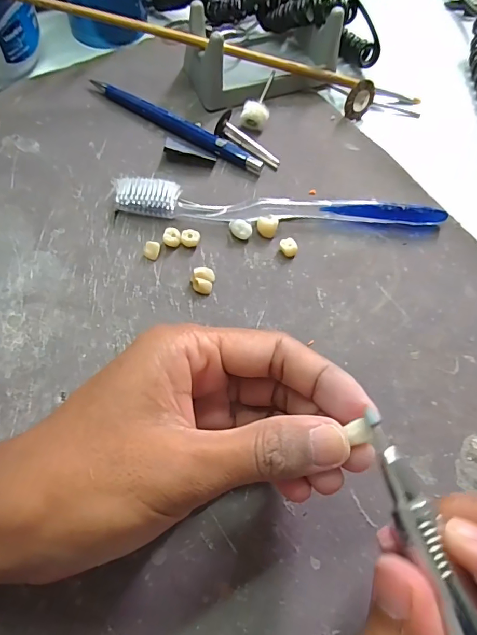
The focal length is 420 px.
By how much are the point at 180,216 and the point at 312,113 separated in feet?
0.415

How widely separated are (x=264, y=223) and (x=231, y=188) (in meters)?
0.038

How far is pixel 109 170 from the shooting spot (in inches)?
10.23

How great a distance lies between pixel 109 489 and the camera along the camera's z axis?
0.113 metres

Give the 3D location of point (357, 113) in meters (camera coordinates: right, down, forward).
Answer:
(0.079, -0.136, 0.297)

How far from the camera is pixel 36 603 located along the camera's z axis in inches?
5.92

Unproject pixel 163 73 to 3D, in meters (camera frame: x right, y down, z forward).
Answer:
(-0.055, -0.175, 0.309)

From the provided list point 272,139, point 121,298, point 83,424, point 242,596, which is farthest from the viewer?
point 272,139

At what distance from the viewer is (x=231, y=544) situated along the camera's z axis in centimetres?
16.9

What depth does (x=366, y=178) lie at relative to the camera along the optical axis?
27.2 cm

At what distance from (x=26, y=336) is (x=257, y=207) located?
0.145 meters

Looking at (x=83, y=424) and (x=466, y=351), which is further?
(x=466, y=351)

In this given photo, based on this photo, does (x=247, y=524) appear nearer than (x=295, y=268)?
Yes

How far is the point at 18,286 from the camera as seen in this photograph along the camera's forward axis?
0.217 meters

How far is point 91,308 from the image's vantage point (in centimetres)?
21.5

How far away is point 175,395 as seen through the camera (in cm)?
14.1

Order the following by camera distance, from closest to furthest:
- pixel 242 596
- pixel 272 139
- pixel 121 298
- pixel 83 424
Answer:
pixel 83 424 → pixel 242 596 → pixel 121 298 → pixel 272 139

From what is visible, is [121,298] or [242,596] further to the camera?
[121,298]

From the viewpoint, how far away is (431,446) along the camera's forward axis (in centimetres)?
19.8

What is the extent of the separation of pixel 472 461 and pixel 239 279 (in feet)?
0.468

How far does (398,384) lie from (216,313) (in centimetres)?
9.8

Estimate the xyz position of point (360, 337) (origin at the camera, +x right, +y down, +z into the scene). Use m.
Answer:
(0.063, 0.011, 0.221)
